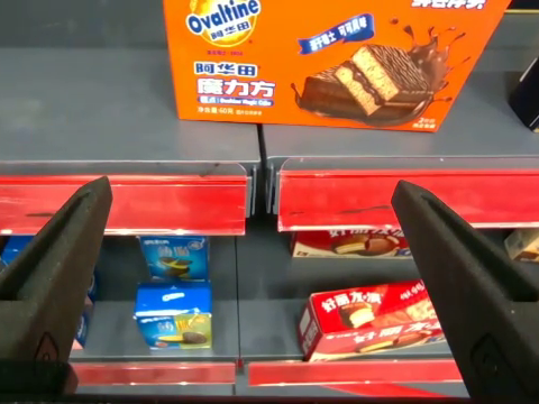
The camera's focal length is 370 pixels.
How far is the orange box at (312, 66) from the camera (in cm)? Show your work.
True span ≈ 17.1 cm
Edge pixels: (171, 66), (474, 66)
Apparent span = 474 - 171 = 303 px
Distance = focal length × true span / apparent span = 370 × 17.1 / 303 = 20.9 cm
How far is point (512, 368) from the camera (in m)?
0.071
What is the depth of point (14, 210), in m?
0.233
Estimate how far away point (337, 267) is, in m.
0.605
